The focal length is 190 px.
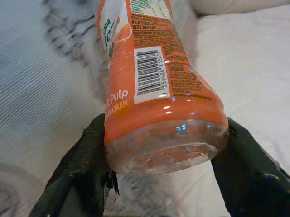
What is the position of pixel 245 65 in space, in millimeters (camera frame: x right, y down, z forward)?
(291, -129, 536)

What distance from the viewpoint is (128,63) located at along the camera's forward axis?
0.079m

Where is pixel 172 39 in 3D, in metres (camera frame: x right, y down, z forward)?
(0.013, -0.034, 0.090)

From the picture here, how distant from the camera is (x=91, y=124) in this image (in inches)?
3.25

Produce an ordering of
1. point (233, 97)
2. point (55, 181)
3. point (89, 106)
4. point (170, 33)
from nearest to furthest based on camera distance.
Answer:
point (55, 181)
point (170, 33)
point (89, 106)
point (233, 97)

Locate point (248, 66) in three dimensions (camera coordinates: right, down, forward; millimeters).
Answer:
(296, -126, 530)

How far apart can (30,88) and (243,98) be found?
0.430m

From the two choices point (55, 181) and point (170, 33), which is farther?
point (170, 33)

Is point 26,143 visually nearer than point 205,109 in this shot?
No

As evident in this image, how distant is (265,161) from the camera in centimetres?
6.2

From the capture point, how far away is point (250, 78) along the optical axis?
483 mm

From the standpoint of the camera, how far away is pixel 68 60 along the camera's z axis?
136 mm

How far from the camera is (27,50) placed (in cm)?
10.9

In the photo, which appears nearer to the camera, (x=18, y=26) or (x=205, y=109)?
(x=205, y=109)

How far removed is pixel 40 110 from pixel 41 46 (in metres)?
0.041

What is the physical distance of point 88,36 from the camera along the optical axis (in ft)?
0.521

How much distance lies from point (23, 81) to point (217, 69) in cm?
53.2

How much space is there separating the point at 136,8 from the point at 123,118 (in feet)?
0.220

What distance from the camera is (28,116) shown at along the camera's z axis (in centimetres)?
10.4

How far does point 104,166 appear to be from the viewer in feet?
0.241

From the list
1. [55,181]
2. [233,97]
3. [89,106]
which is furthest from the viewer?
[233,97]

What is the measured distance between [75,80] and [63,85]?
0.014 metres

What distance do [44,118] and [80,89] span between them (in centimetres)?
4.0
